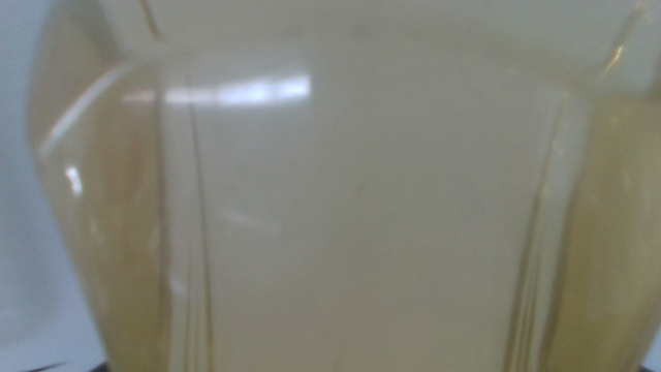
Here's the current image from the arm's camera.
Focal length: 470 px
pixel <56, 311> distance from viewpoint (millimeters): 298
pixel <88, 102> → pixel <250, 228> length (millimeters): 157
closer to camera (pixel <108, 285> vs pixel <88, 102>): pixel <108, 285>
